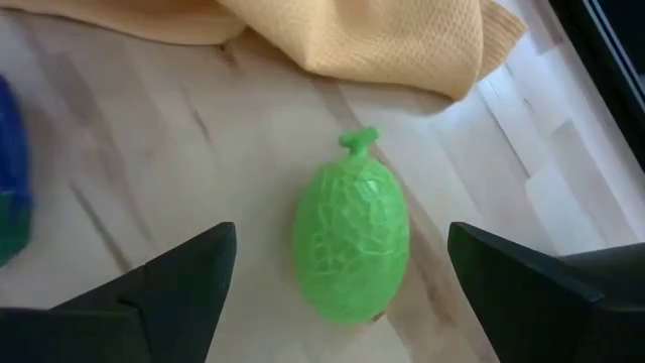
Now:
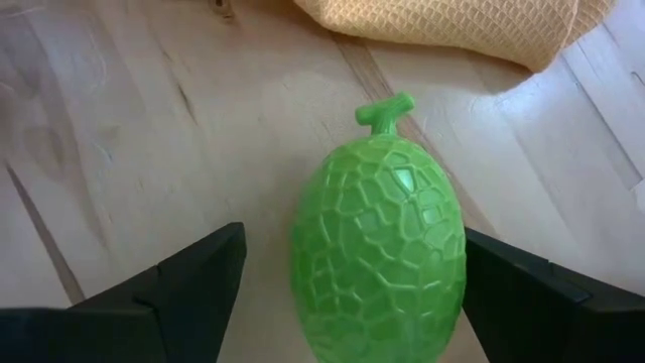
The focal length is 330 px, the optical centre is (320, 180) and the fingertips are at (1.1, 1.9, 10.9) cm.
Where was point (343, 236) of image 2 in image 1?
[335, 222]
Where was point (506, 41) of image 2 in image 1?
[435, 80]
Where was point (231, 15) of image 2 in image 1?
[232, 59]
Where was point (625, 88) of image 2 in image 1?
[520, 110]
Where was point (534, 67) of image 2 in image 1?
[455, 97]
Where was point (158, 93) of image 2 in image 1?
[180, 120]
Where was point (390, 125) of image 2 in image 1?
[363, 149]
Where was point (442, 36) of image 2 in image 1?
[391, 77]
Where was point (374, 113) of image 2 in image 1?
[352, 140]
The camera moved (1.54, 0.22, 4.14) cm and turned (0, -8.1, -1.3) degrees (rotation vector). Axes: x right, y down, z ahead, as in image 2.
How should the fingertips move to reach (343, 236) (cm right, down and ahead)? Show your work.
In image 1: (335, 222)
Lens distortion: small
Corrected for the turn = (335, 222) rotated by (0, 8.1, 1.3) degrees = (381, 224)
Parallax in x = 381 - 343 = 38 px
Pixels from centre = 381 - 320 = 61 px
Depth = (focal length × move right - pixels from centre × move ahead) / parallax = (330 × 1.54 - 61 × 4.14) / 38 = (508.2 - 252.54) / 38 = 255.66 / 38 = 6.7 cm
Right of the camera = (x - centre x) × depth / focal length = (343 - 320) × 6.7 / 330 = 0.5 cm
Down from the camera = (y - centre y) × depth / focal length = (236 - 180) × 6.7 / 330 = 1.1 cm
Offset = (right, down, depth) - fingertips = (0.5, 1.1, 6.7) - (1.1, 1.9, 10.9) = (-0.6, -0.8, -4.2) cm
Would closing now pinch that exact spot? no
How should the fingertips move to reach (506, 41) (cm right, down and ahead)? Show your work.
In image 1: (435, 80)
Lens distortion: small
Corrected for the turn = (435, 80) rotated by (0, 8.1, 1.3) degrees = (493, 77)
Parallax in y = 77 - 41 = 36 px
Pixels from centre = 77 - 180 = -103 px
Depth = (focal length × move down - pixels from centre × move ahead) / parallax = (330 × 0.22 - (-103) × 4.14) / 36 = (72.6 - (-426.42)) / 36 = 499.02 / 36 = 13.9 cm
Right of the camera = (x - centre x) × depth / focal length = (506 - 320) × 13.9 / 330 = 7.8 cm
Down from the camera = (y - centre y) × depth / focal length = (41 - 180) × 13.9 / 330 = -5.9 cm
Offset = (right, down, depth) - fingertips = (7.8, -5.9, 13.9) - (1.1, 1.9, 10.9) = (6.7, -7.8, 3.0) cm
Would closing now pinch that exact spot? no
